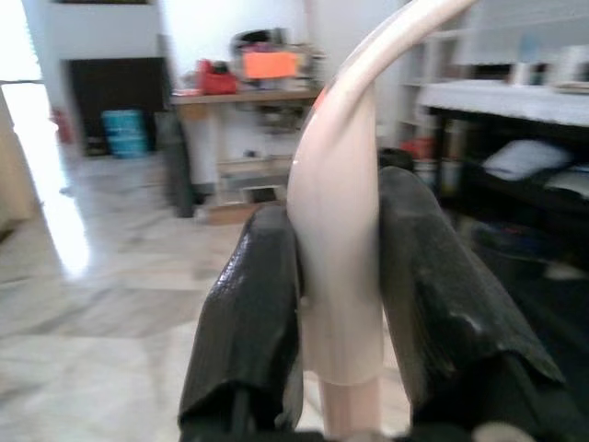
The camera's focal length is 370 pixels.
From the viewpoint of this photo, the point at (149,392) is 1.029 metres away.
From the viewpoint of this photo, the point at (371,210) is 0.079 metres away.
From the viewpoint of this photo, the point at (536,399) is 0.069 metres away.
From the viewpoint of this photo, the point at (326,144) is 0.075 metres away.
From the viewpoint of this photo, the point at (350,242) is 0.079 metres away.
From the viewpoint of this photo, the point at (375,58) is 0.065 metres away.
